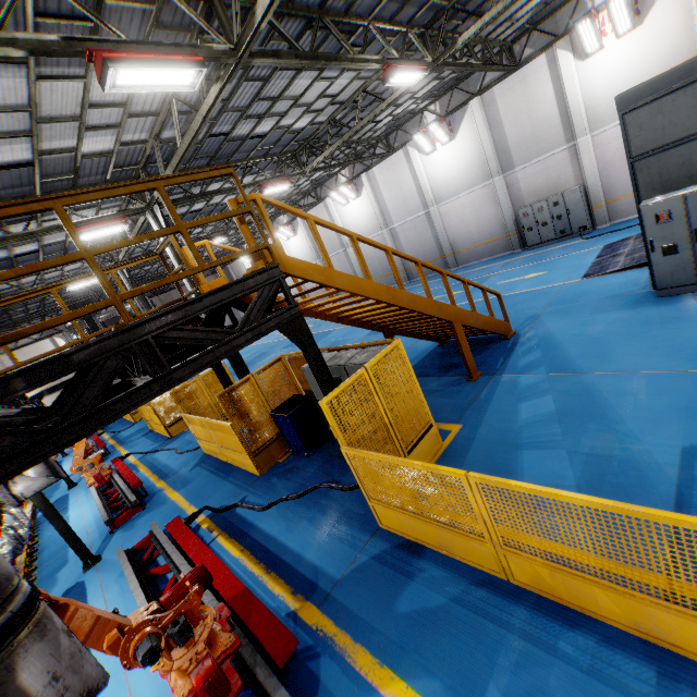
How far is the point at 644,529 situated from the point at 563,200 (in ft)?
59.6

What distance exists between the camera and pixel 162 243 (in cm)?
676

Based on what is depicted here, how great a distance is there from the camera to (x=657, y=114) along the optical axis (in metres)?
7.32

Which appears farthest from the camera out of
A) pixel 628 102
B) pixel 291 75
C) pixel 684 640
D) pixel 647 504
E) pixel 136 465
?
pixel 136 465

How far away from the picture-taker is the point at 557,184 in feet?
55.6

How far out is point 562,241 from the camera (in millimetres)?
17312

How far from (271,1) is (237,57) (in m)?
1.29

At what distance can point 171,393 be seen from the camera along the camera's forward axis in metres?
10.9

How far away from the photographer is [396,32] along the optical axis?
10.3 meters

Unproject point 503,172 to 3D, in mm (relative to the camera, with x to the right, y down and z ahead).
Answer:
(8099, -9179, 18188)

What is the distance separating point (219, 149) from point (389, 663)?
1506cm

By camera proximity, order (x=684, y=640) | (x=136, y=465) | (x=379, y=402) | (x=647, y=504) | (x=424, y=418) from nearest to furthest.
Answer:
(x=684, y=640), (x=647, y=504), (x=379, y=402), (x=424, y=418), (x=136, y=465)

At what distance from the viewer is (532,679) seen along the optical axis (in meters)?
3.06

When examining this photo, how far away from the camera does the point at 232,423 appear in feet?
26.4

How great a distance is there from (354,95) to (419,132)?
668 cm

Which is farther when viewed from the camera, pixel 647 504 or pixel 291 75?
pixel 291 75

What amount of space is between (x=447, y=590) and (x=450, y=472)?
1.60 m

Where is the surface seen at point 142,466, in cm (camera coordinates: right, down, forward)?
(-752, 431, 1270)

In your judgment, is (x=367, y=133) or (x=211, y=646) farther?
(x=367, y=133)

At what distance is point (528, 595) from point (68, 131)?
12.6m

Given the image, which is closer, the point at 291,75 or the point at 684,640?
the point at 684,640

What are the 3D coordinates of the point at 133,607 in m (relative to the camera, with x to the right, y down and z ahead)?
(-3.73, 4.49, 6.04)

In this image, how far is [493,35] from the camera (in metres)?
14.1
